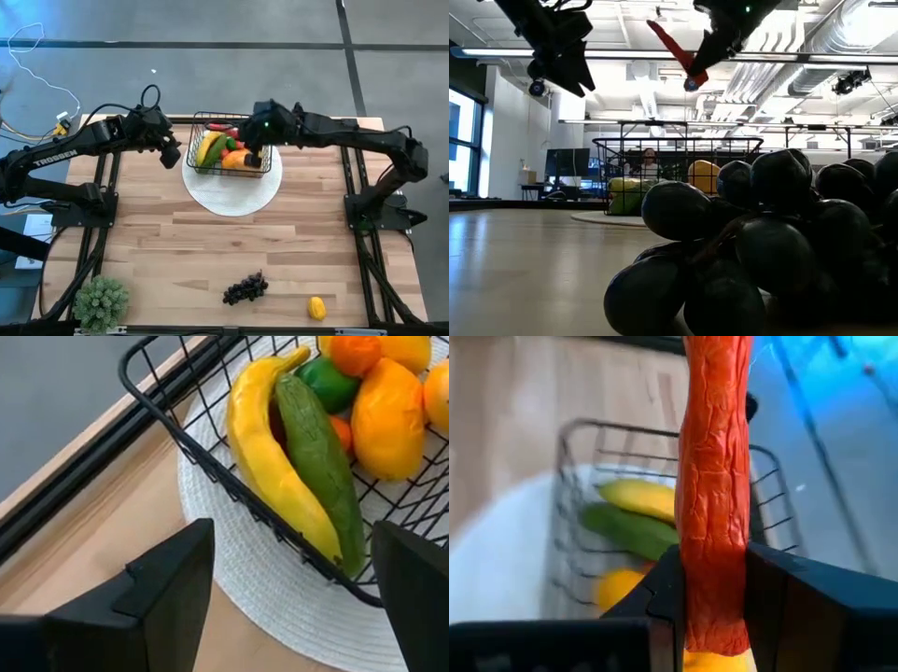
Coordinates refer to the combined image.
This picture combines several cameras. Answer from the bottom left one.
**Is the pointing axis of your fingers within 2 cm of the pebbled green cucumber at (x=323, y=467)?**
No.

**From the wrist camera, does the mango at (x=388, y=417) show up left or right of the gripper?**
right

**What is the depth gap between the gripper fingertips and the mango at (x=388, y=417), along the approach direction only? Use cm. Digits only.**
22.3

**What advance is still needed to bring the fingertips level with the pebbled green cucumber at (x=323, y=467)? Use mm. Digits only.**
190

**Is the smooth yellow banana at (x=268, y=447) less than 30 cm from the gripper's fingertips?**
Yes.

